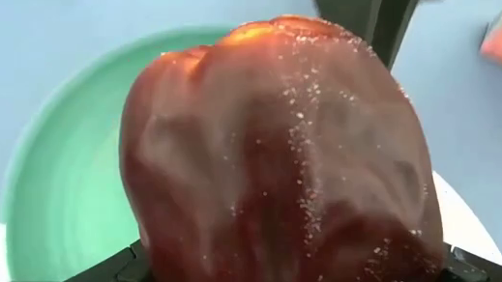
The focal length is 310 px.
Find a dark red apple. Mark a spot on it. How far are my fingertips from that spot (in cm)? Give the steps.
Where the fingertips would meet: at (278, 217), depth: about 10.9 cm
Dark red apple: at (280, 174), depth: about 5.9 cm
Forward = object depth - fingertip depth = 5.9 - 10.9 = -5.0 cm
Right of the fingertips: about -0.4 cm
Down from the fingertips: about -1.7 cm
Total distance = sqrt(forward^2 + right^2 + down^2) = sqrt((-5.0)^2 + (-0.4)^2 + (-1.7)^2) = 5.3 cm
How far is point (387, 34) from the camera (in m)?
0.167
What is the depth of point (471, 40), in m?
0.314
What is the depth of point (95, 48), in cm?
26.8
